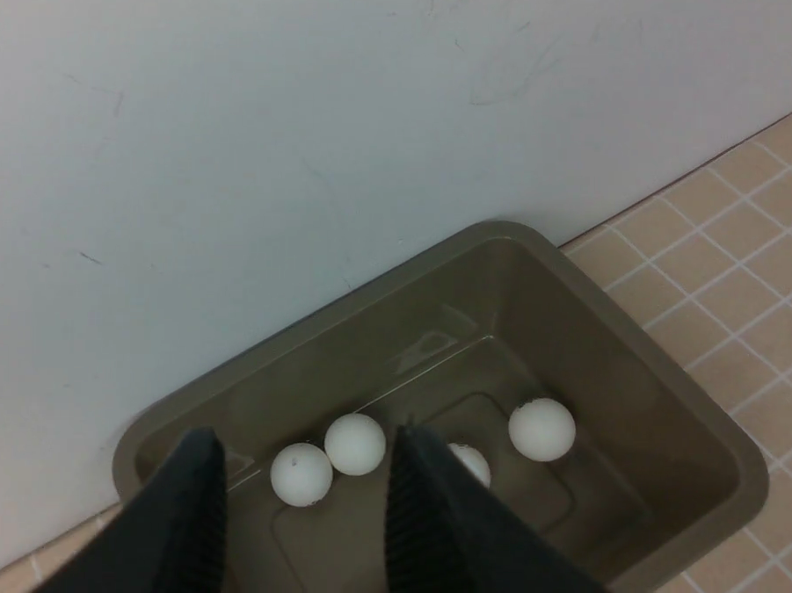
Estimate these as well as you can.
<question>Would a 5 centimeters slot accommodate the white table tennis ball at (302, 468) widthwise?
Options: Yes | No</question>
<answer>Yes</answer>
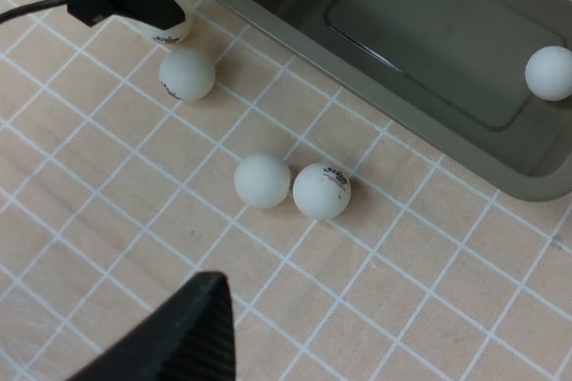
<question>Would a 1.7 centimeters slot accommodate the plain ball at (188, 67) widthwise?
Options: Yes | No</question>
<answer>No</answer>
